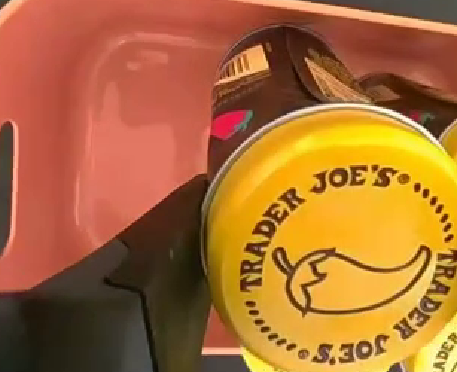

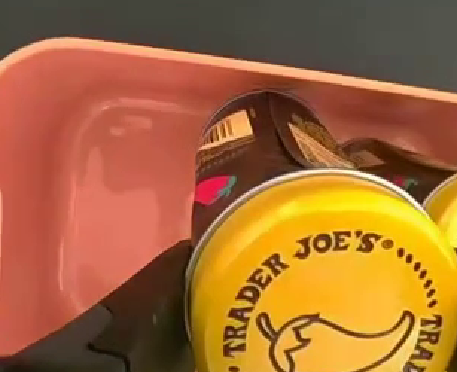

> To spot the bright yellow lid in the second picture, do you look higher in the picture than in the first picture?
no
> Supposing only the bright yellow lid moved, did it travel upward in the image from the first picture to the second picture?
no
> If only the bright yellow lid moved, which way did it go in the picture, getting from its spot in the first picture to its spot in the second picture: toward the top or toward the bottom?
toward the bottom
